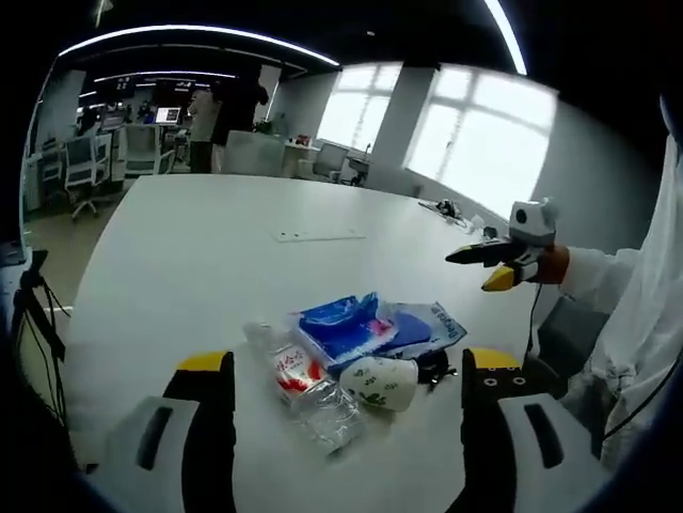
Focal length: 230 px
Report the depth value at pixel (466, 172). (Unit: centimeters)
228.5 centimeters
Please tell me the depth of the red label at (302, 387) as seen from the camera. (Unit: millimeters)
181 millimeters
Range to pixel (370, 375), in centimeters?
21.2 centimeters
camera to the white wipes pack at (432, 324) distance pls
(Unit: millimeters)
364 millimeters
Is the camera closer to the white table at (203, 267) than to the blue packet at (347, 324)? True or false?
False
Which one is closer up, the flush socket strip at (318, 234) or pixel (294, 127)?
The flush socket strip at (318, 234)
